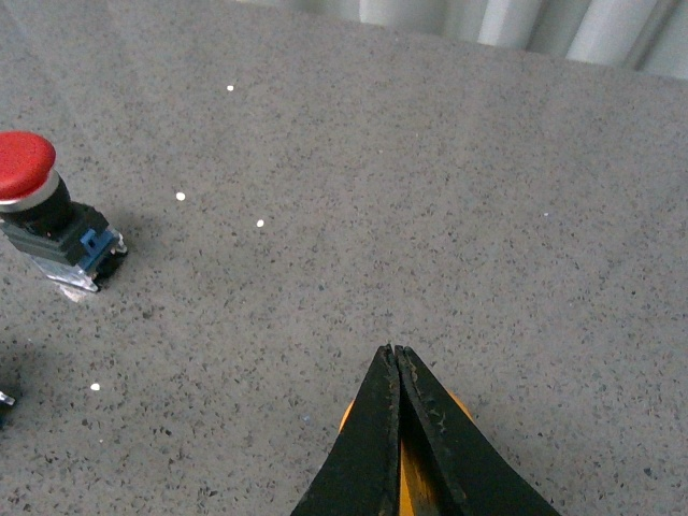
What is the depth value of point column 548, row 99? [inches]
13.6in
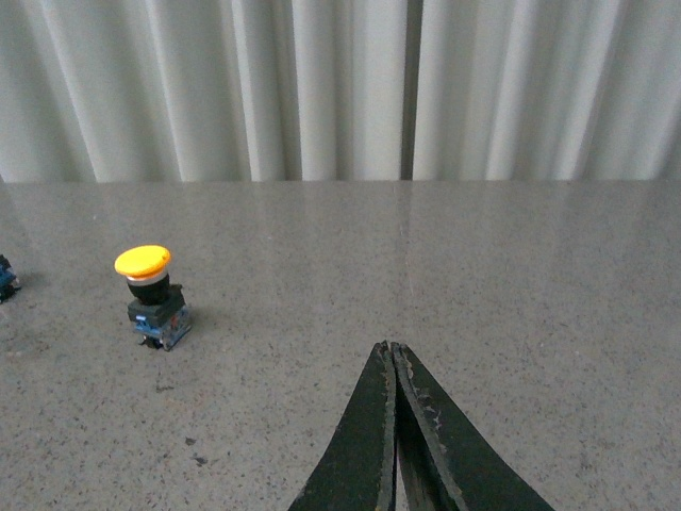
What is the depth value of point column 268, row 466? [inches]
9.9in
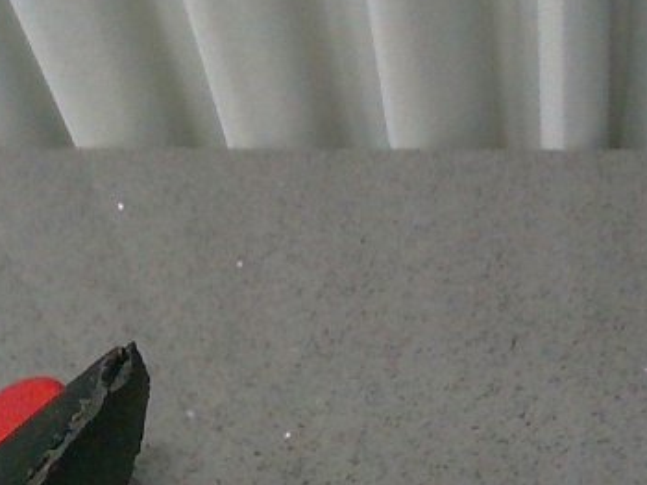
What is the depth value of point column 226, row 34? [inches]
22.4in
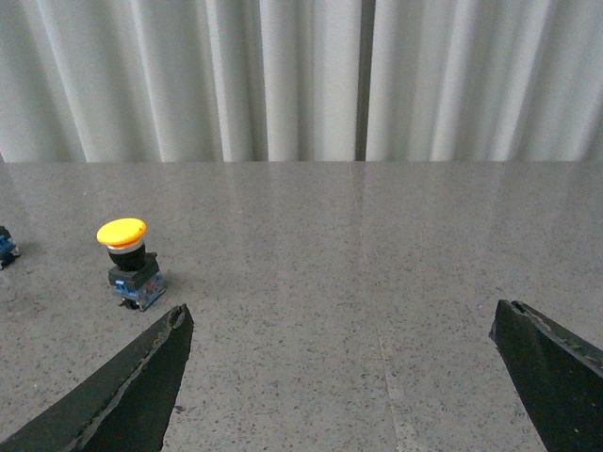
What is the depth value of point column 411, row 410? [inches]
10.0in
